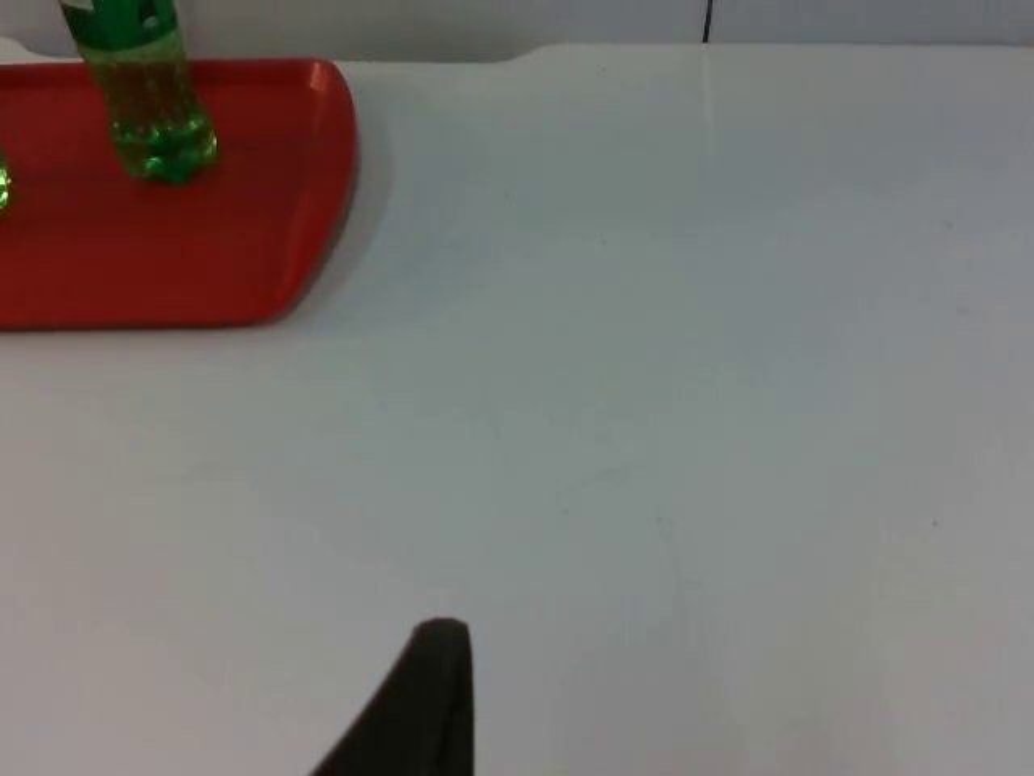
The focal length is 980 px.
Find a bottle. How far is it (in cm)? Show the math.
Pixel: (126, 39)
Endpoints: (103, 97), (187, 69)
Size in pixels = √((187 − 103)² + (97 − 69)²) = 89 px
True size ≈ 5.2 cm
Distance = focal length × true size ÷ size in pixels = 980 × 5.2 ÷ 89 = 57.3 cm
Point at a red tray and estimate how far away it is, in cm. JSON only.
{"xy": [105, 249], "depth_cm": 58.9}
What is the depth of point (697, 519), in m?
0.463
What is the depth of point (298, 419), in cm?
50.8
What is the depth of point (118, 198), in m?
0.620
